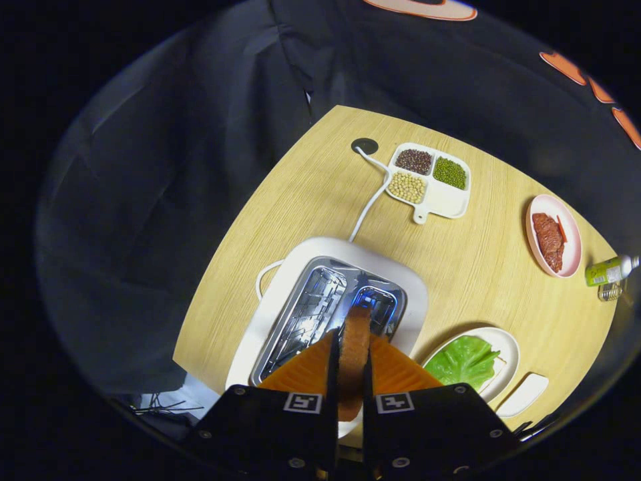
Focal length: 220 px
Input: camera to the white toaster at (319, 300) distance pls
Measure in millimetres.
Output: 171 millimetres
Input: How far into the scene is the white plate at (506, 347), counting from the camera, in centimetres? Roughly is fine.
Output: 22 centimetres
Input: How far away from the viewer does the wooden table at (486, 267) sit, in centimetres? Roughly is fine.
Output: 29 centimetres
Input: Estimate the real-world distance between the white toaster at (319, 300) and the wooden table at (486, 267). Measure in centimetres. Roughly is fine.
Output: 30 centimetres
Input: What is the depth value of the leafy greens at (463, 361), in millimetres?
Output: 225 millimetres
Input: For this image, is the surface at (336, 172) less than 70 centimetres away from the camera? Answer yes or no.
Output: Yes
